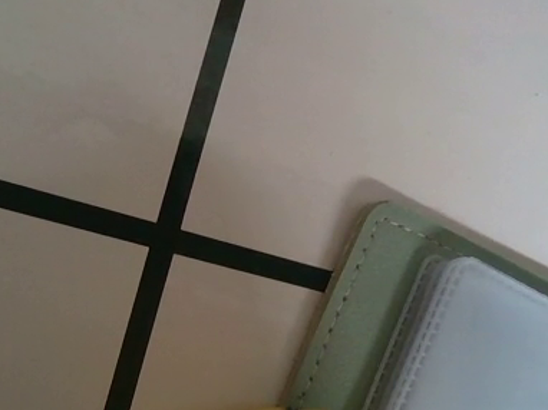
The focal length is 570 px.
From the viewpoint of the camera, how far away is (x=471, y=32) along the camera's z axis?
0.109 meters

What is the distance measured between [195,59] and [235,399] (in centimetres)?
5.7

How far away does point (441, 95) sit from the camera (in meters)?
0.107

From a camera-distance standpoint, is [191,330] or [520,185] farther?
[520,185]

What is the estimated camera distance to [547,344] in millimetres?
106

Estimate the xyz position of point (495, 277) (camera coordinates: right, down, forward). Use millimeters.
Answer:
(41, 13, 103)

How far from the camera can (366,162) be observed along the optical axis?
102 mm

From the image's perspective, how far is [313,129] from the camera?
0.099m

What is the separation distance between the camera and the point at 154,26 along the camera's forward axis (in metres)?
0.091

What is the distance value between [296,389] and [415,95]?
0.057m

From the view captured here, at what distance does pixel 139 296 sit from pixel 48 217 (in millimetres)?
18

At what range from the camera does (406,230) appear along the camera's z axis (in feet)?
0.339

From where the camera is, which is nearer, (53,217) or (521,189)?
(53,217)

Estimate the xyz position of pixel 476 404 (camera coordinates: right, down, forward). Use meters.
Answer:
(0.037, 0.037, 0.101)

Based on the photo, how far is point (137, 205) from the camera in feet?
0.295

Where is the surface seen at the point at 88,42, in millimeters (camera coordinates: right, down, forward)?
(-28, -25, 88)

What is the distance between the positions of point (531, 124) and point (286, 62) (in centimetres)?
5.3

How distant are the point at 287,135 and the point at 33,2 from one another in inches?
1.73

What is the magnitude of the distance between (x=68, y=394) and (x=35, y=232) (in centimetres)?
2.5

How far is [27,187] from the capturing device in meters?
0.085

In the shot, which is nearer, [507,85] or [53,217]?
[53,217]
